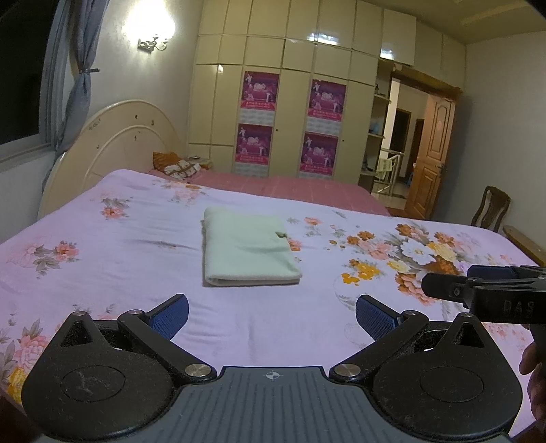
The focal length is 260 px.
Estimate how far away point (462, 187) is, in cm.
258.6
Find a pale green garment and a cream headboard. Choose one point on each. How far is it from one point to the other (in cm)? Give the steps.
Pale green garment: at (247, 248), depth ≈ 57.8 cm
Cream headboard: at (122, 136), depth ≈ 143.3 cm
Gap across the image ≈ 120.2 cm
Depth gap = 143.3 - 57.8 = 85.5 cm
Straight-line distance = sqrt(gap across the image^2 + depth gap^2) = sqrt(120.2^2 + 85.5^2) = 147.5 cm
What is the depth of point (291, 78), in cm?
249.2
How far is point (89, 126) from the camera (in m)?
1.073
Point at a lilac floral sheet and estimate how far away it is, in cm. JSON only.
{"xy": [124, 246], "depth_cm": 51.2}
